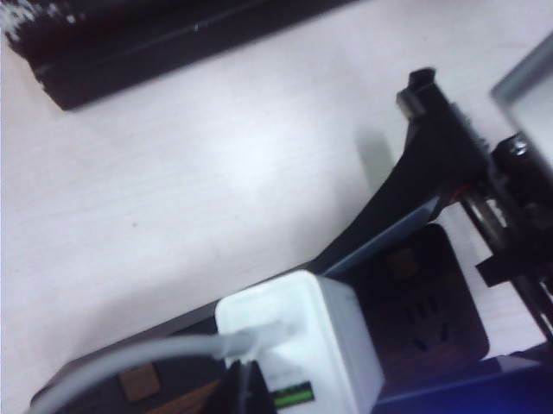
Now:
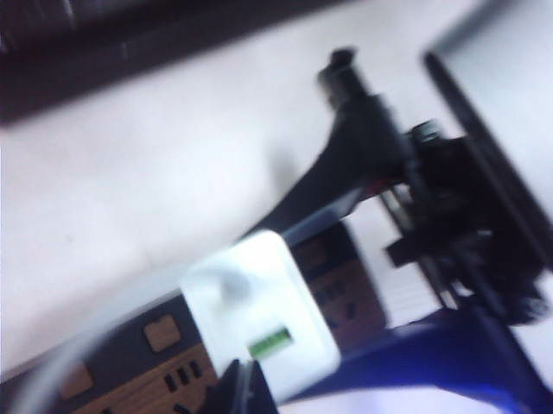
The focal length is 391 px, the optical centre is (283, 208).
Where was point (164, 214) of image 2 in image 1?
[234, 206]
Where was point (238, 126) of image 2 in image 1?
[319, 111]
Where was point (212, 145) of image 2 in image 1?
[289, 132]
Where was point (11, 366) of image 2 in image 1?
[71, 359]
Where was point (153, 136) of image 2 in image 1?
[226, 120]
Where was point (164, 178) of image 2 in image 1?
[235, 166]
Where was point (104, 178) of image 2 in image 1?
[173, 165]
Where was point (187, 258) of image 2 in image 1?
[256, 256]
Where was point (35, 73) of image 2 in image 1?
[107, 47]
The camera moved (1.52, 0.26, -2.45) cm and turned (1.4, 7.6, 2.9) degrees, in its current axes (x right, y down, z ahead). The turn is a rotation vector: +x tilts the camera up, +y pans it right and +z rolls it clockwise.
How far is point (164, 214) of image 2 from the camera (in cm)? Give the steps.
In image 1: (234, 206)
Lens distortion: small
Corrected for the turn = (234, 206) rotated by (-1.4, -7.6, -2.9) degrees = (180, 220)
Parallax in x = 180 - 164 = 16 px
Pixels from centre = 180 - 283 = -103 px
Depth = (focal length * move right - pixels from centre * move ahead) / parallax = (391 * 1.52 - (-103) * (-2.45)) / 16 = (594.32 - 252.35) / 16 = 341.97 / 16 = 21.4 cm
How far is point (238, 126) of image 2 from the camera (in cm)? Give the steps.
In image 1: (319, 111)
Lens distortion: small
Corrected for the turn = (319, 111) rotated by (-1.4, -7.6, -2.9) degrees = (262, 121)
Parallax in x = 262 - 238 = 24 px
Pixels from centre = 262 - 283 = -21 px
Depth = (focal length * move right - pixels from centre * move ahead) / parallax = (391 * 1.52 - (-21) * (-2.45)) / 24 = (594.32 - 51.45) / 24 = 542.87 / 24 = 22.6 cm
